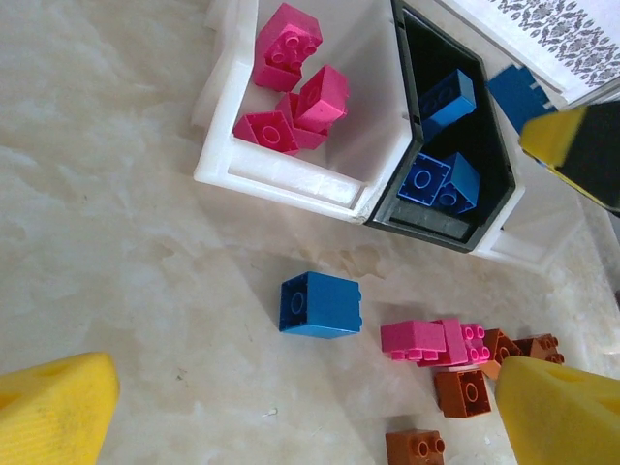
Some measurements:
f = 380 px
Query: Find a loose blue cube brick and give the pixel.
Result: x=320, y=304
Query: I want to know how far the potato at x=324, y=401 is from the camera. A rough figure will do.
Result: Not in this picture
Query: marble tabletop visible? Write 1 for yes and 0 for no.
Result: 1
